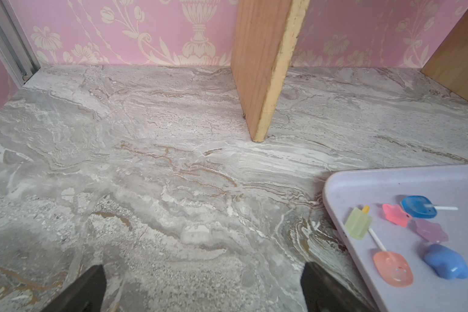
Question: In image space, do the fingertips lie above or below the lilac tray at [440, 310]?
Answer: The fingertips appear above the lilac tray at [440, 310] in the picture.

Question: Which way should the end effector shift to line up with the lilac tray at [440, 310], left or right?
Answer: The lilac tray at [440, 310] is positioned to the gripper's right.

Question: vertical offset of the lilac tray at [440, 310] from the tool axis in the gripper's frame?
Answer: For the arm to point straight at the lilac tray at [440, 310], its up/down shift in the gripper's own frame is 6.2 cm down.

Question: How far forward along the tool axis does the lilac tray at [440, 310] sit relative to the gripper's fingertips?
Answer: The gripper's remaining advance to be level with the lilac tray at [440, 310] is 1.8 cm.

